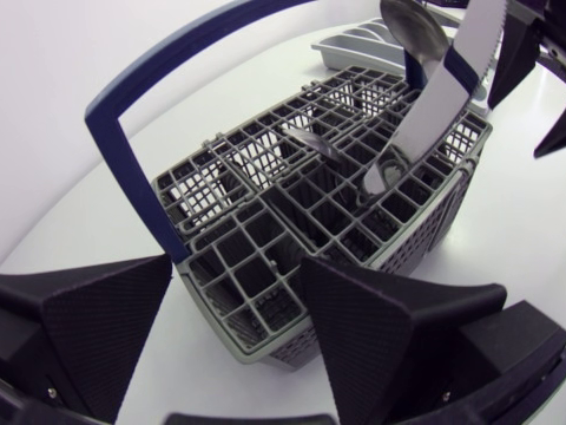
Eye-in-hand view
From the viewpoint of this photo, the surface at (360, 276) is seven centimetres away.
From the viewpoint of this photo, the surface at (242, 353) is eleven centimetres away.
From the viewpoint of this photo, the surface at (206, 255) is fourteen centimetres away.
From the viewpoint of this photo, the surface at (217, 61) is fifty-nine centimetres away.
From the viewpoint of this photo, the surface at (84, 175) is forty-six centimetres away.
